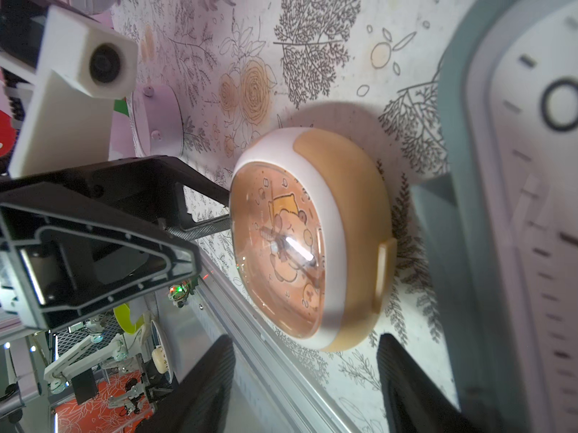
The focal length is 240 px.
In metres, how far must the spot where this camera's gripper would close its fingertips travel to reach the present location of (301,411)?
0.152

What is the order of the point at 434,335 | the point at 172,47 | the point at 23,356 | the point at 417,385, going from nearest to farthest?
the point at 417,385 → the point at 434,335 → the point at 172,47 → the point at 23,356

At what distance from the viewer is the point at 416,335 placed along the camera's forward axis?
0.357ft

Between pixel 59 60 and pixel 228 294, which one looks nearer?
pixel 59 60

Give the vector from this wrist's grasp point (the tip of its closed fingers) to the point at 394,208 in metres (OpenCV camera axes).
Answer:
(0.039, -0.053, 0.009)

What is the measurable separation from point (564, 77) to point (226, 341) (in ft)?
0.373

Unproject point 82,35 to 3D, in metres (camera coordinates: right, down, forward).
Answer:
(-0.084, -0.070, 0.105)

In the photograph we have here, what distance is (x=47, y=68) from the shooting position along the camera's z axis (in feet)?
0.371

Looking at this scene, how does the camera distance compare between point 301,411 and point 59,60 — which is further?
point 301,411

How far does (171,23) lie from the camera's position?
10.23 inches

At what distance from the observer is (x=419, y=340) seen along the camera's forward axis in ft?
0.354

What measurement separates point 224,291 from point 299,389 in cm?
13.7

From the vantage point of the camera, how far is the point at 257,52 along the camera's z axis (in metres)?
0.158

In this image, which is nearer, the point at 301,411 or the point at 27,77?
the point at 27,77

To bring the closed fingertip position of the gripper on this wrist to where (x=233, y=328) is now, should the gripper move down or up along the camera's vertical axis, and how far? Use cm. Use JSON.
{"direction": "down", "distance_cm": 7.5}

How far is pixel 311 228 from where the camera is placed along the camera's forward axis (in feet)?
0.309

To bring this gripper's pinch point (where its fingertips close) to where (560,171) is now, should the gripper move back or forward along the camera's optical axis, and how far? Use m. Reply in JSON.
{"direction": "back", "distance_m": 0.051}

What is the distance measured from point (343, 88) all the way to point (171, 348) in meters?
0.806

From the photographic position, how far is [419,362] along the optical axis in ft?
0.362

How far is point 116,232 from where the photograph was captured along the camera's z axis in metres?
0.126

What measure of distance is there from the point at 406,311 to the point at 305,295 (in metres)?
0.048

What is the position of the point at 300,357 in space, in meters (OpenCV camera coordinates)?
(0.010, 0.103, 0.193)

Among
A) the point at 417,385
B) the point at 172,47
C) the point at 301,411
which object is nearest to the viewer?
the point at 417,385

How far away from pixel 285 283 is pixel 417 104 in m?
0.092

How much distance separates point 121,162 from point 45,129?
3.6cm

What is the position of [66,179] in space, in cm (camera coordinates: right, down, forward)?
(-11.1, -1.7, 13.1)

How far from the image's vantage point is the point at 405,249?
105 millimetres
